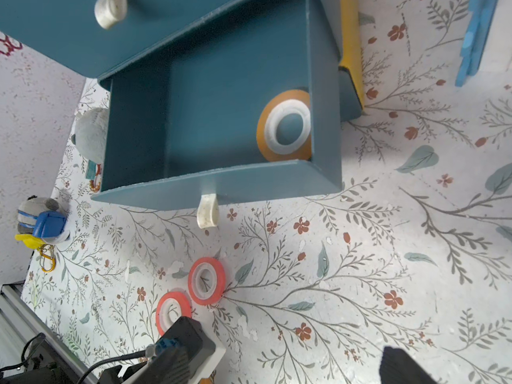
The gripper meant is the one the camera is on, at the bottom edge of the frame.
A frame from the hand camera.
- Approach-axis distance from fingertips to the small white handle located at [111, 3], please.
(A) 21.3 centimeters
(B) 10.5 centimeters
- B
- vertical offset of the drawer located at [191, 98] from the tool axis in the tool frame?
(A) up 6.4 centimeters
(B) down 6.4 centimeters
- A
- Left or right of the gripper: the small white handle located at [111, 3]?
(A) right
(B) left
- B
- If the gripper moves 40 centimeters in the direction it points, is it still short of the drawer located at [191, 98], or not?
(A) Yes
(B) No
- B
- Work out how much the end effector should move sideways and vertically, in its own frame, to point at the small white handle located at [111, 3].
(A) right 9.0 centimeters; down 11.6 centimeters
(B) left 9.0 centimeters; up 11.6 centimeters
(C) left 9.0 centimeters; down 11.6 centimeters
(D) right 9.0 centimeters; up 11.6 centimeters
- B
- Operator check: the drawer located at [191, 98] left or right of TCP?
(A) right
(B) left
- B
